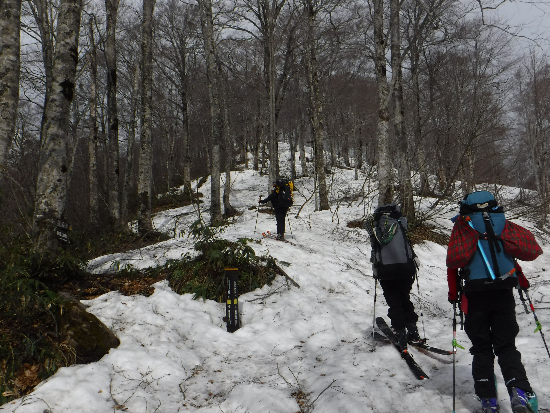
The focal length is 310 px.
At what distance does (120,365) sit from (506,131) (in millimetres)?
20720

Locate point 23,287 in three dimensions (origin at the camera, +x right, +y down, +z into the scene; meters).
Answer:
(-2.90, 0.94, 3.57)

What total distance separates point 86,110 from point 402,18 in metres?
15.7

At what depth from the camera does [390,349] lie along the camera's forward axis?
3812 millimetres

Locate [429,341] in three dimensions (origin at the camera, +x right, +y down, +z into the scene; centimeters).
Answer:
(207, 180, 414)

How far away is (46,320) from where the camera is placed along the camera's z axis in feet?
11.7

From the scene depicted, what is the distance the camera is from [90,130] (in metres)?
11.7

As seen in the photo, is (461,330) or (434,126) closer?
(461,330)

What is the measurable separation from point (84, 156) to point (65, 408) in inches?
710

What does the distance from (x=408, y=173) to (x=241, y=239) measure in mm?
5818

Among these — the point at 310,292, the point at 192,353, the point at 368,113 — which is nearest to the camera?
the point at 192,353

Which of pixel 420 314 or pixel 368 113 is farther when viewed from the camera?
pixel 368 113

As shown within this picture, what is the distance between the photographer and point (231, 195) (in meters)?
19.5

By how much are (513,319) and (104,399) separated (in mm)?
3781

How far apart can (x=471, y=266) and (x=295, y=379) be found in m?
2.11

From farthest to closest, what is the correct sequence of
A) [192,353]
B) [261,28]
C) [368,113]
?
[368,113], [261,28], [192,353]

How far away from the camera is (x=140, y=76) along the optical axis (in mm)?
16672

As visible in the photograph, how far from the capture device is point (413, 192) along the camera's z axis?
516 inches

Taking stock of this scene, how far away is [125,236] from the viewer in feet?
30.2

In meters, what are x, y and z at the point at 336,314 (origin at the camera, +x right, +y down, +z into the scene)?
(1.00, 1.76, 5.02)

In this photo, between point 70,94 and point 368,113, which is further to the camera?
point 368,113

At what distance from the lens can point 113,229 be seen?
10.1m

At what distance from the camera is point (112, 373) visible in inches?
132
